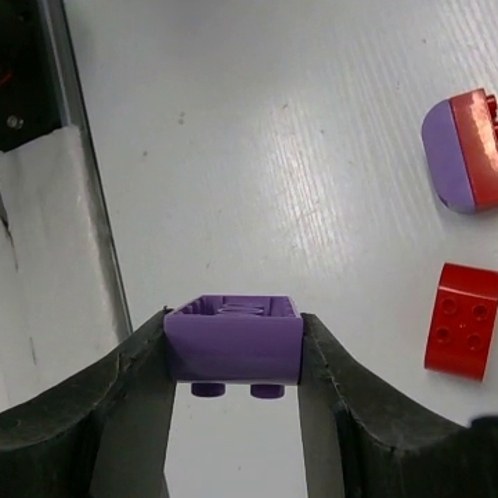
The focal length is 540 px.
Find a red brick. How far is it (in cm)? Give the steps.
Pixel: (464, 318)
Endpoints: (452, 374), (473, 268)
Size in pixels = sqrt((473 - 452)**2 + (374 - 268)**2) = 108 px
Real size ~ 5.9 cm
Depth = focal length * real size / size in pixels = 540 * 5.9 / 108 = 29.5 cm
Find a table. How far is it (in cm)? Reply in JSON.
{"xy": [287, 94], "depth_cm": 37.7}
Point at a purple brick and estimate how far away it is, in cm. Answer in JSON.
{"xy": [234, 335], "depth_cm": 12.4}
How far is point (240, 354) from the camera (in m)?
0.12
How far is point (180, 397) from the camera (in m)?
0.40
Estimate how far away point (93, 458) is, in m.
0.07
